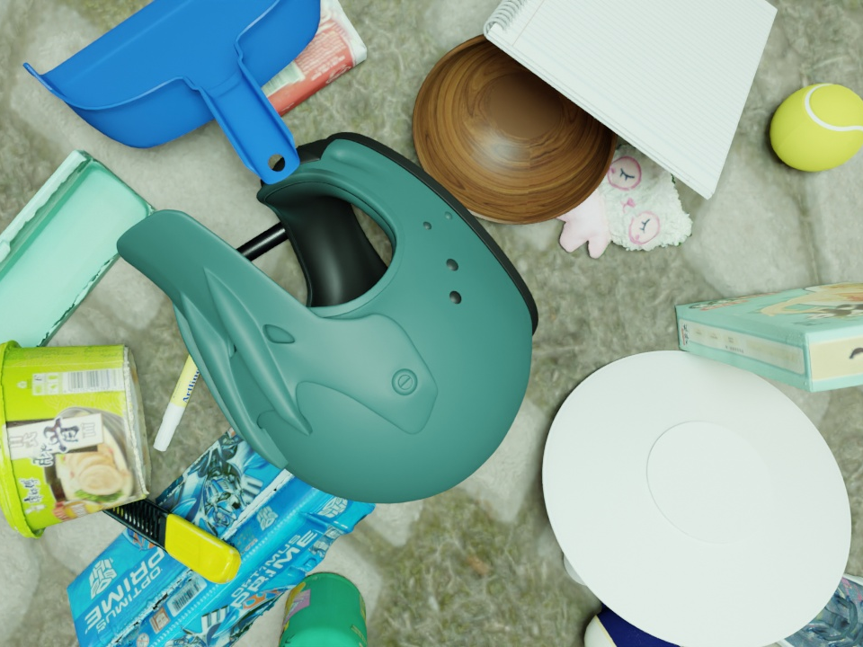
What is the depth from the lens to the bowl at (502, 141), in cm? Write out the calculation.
Edges: (421, 84), (583, 202)
Actual span across the line of sight ≈ 15.0 cm
Span in pixels = √((583 − 421)² + (202 − 84)²) = 200 px
Focal length ≈ 820 px
Depth = focal length × actual span / span in pixels = 820 × 15.0 / 200 = 61.5 cm
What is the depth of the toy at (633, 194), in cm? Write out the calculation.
Edges: (557, 217), (690, 217)
Actual span across the line of sight ≈ 10.4 cm
Span in pixels = 690 − 557 = 133 px
Depth = focal length × actual span / span in pixels = 820 × 10.4 / 133 = 64.1 cm
